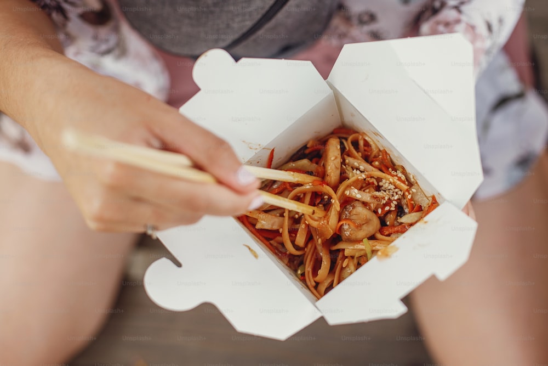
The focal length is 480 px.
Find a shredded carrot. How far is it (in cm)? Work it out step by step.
Position in the image: (259, 235)
Opposite edges: (238, 216), (283, 256)
Span in the image = √((283 - 238)² + (256 - 216)²) = 60 px
Physical span ≈ 4.0 cm
Depth = focal length · physical span / span in the image = 480 · 4.0 / 60 = 32.0 cm
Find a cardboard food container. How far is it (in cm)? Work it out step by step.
Position in the image: (310, 108)
Opposite edges: (168, 309), (469, 54)
Span in the image = √((469 - 168)² + (309 - 54)²) = 394 px
Physical span ≈ 25.0 cm
Depth = focal length · physical span / span in the image = 480 · 25.0 / 394 = 30.5 cm
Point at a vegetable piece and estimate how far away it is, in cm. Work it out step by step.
Position in the image: (332, 162)
Opposite edges: (332, 187), (333, 137)
Span in the image = √((333 - 332)² + (187 - 137)²) = 50 px
Physical span ≈ 3.4 cm
Depth = focal length · physical span / span in the image = 480 · 3.4 / 50 = 32.6 cm
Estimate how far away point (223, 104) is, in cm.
31.3
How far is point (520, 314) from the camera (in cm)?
42.9
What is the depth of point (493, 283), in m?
0.435
